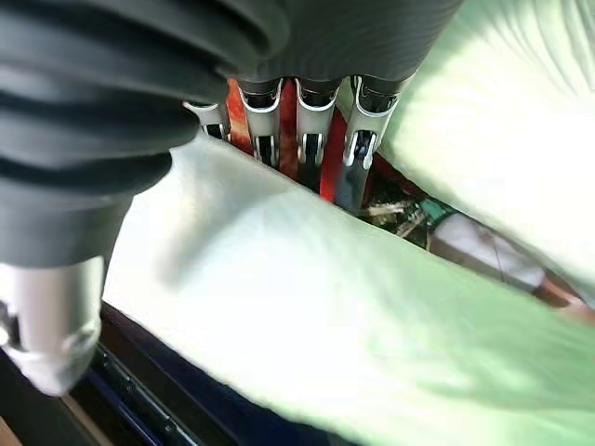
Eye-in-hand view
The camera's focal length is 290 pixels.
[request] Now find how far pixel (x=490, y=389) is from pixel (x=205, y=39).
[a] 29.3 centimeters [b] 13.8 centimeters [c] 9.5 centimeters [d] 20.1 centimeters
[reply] [b]
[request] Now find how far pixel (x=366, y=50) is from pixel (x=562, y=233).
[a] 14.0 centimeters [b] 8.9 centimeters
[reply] [a]
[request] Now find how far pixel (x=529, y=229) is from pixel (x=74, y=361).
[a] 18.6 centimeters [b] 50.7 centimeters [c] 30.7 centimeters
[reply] [a]
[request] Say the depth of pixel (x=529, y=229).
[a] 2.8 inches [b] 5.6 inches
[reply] [b]
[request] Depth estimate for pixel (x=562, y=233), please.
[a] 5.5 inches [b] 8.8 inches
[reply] [a]
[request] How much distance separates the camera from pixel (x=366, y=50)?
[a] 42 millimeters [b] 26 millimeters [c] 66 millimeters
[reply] [c]
